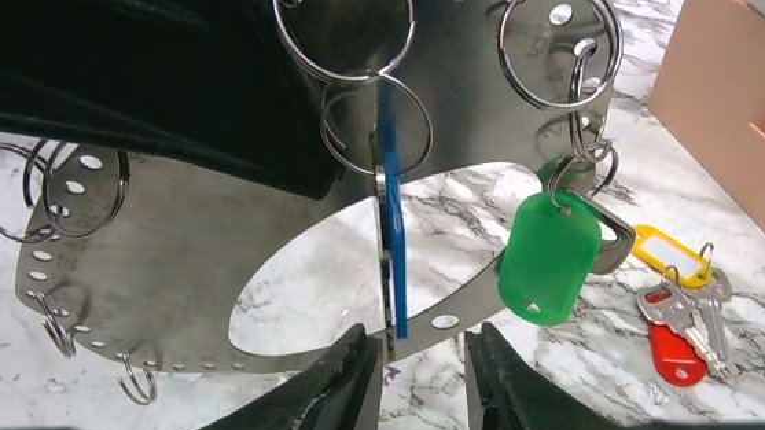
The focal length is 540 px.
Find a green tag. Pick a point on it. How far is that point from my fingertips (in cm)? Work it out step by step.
Where the fingertips would meet: at (422, 337), depth ≈ 14.9 cm
Green tag: at (554, 245), depth ≈ 12.3 cm
Ahead = object depth - fingertip depth = 12.3 - 14.9 = -2.6 cm
Right of the fingertips ≈ 3.1 cm
Down from the fingertips ≈ -2.4 cm
Total distance = √(ahead² + right² + down²) = √((-2.6)² + 3.1² + (-2.4)²) = 4.7 cm
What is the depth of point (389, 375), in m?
0.232
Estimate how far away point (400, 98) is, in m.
0.097
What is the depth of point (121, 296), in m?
0.142
